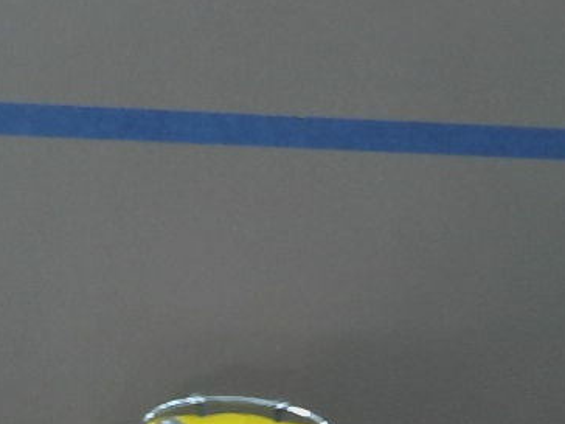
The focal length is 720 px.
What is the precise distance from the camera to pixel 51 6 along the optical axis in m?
0.208

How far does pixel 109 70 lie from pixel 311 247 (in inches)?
3.01

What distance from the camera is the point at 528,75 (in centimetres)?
22.6

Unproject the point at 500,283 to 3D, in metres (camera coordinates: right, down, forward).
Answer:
(0.058, 0.019, 0.199)

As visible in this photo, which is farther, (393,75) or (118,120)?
(393,75)

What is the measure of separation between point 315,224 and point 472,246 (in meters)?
0.043

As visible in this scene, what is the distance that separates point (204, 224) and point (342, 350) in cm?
4.8

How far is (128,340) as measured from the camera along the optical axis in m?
0.176

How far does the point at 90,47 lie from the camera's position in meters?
0.205

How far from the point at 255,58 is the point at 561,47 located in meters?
0.095

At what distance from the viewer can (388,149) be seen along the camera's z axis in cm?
20.8

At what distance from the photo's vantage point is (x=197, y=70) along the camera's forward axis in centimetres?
20.8

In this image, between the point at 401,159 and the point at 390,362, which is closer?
the point at 390,362

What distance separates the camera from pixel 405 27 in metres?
0.225

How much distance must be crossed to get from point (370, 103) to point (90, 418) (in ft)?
0.383

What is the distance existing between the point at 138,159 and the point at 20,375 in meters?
0.065

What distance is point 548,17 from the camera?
0.774ft

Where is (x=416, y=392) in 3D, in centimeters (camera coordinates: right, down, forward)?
(3.4, 4.5, 18.4)

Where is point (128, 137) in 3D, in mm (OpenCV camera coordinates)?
(-43, -21, 196)

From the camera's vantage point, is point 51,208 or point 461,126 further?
point 461,126

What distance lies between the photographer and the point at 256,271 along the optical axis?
18.9cm
